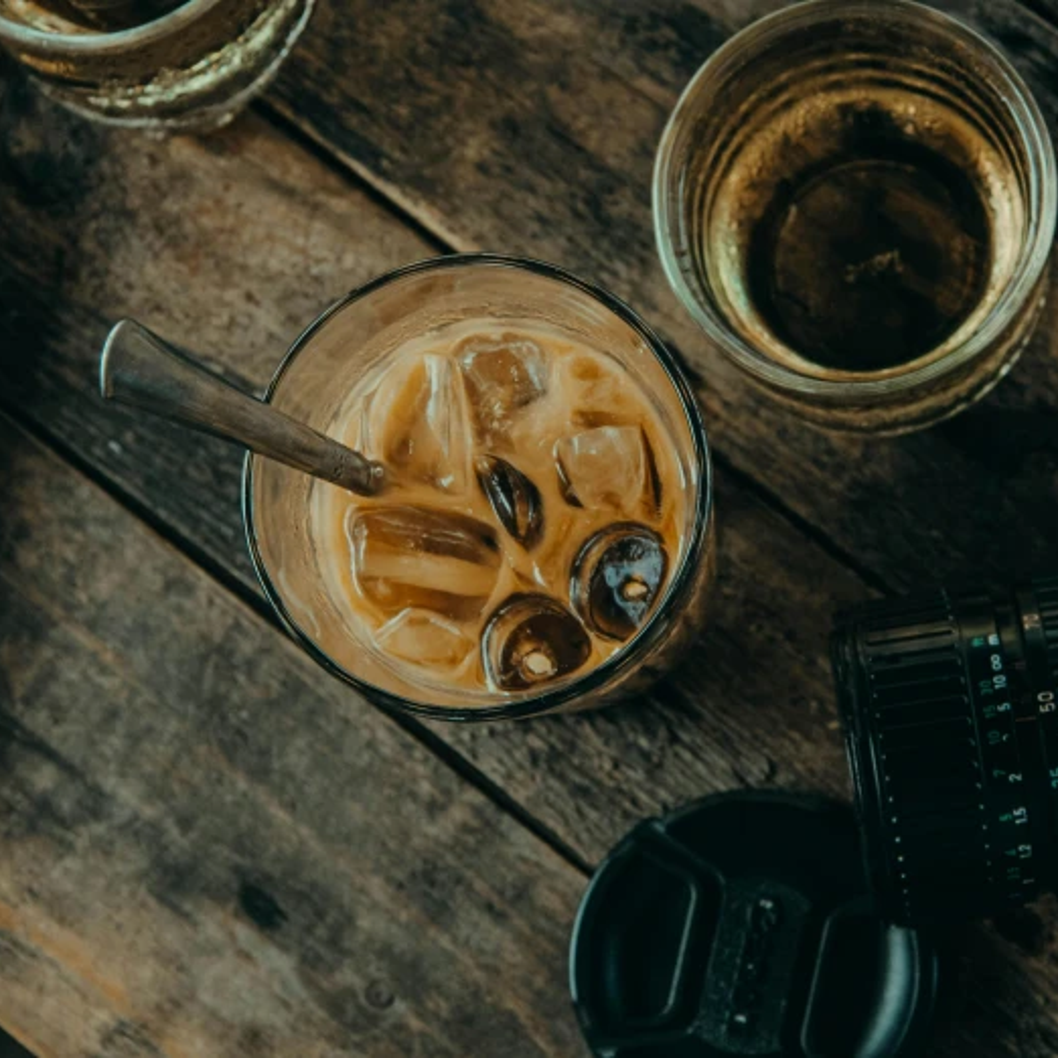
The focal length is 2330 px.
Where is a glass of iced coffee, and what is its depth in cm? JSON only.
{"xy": [487, 493], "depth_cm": 42.9}
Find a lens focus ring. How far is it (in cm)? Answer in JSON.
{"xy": [913, 754], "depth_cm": 42.0}
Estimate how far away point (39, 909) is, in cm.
48.2
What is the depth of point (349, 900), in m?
0.476
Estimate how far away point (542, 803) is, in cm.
47.5
